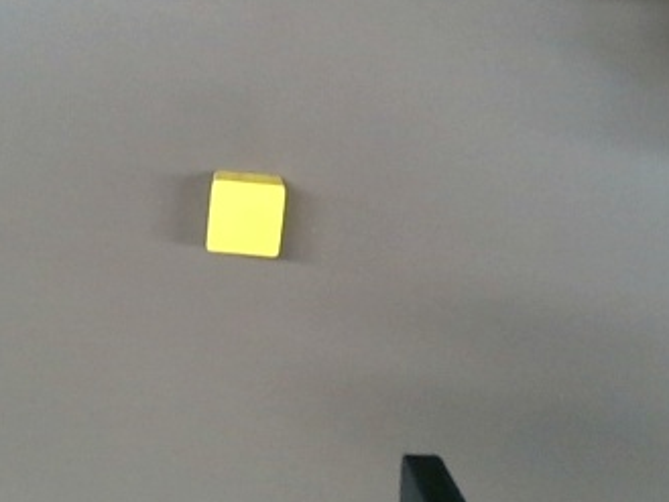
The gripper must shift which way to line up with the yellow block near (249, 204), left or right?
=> Right.
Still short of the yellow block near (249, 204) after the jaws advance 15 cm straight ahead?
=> yep
